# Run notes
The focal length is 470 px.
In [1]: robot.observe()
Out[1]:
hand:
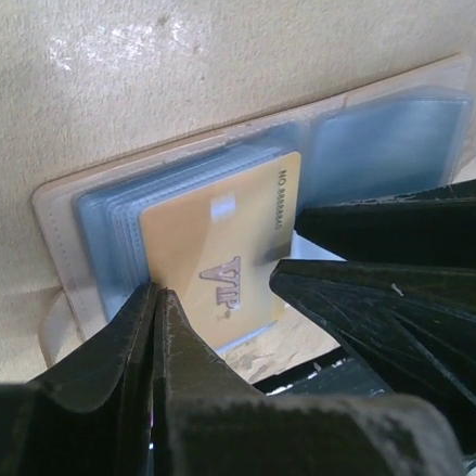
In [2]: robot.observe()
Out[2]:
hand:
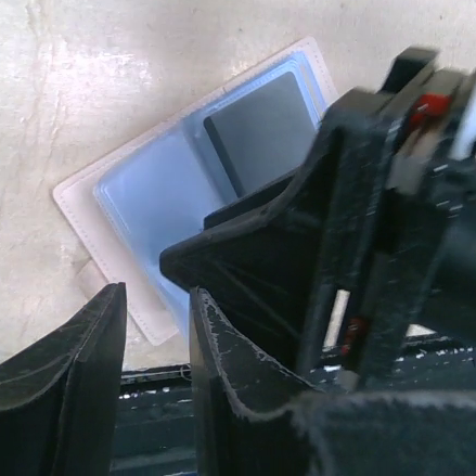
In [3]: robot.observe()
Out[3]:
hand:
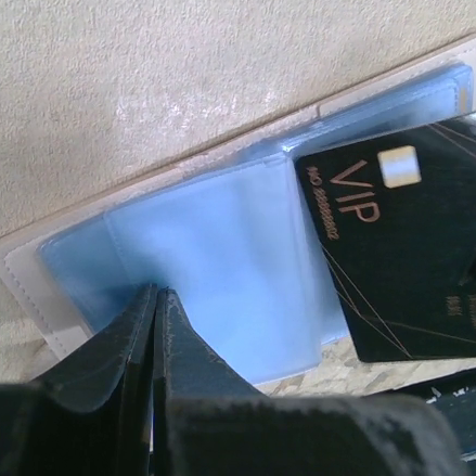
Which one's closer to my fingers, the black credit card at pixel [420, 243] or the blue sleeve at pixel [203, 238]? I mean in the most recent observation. It would be the blue sleeve.
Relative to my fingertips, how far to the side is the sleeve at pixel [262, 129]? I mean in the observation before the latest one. That's 51 millimeters to the right.
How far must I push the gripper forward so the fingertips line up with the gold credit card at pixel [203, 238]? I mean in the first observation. 14 millimeters along the approach axis.
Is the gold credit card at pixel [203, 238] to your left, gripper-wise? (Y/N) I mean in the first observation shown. N
